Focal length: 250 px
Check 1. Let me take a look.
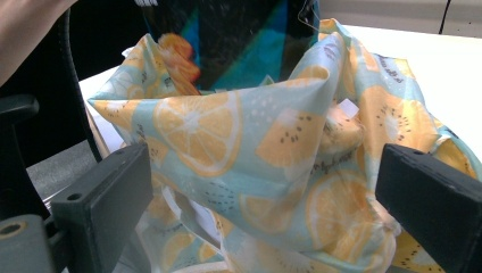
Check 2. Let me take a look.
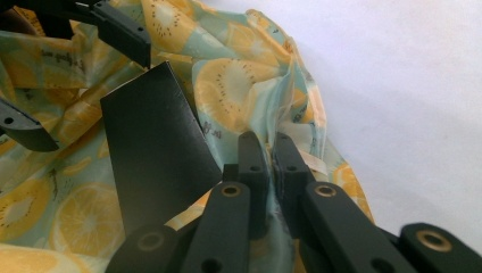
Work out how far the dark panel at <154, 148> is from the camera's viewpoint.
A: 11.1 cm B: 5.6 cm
A
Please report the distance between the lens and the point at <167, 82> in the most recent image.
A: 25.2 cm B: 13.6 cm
B
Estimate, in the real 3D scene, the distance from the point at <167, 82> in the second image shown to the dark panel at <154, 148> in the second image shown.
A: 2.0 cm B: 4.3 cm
B
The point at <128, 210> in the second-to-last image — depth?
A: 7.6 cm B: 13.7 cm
A
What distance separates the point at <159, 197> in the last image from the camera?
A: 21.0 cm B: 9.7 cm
B
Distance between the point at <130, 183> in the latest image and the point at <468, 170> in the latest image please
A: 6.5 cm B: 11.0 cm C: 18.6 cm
C
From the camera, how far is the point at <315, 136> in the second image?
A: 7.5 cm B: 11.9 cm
B
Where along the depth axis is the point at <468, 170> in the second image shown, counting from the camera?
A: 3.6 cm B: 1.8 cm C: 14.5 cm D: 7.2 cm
C
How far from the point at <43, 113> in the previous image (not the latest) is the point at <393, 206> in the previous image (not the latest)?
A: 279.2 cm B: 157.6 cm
B
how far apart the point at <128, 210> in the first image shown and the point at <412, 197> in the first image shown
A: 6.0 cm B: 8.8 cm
B
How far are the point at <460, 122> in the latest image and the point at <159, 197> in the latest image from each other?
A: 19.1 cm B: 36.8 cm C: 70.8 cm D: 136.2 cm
A
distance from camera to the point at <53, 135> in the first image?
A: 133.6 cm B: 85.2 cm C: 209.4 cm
A
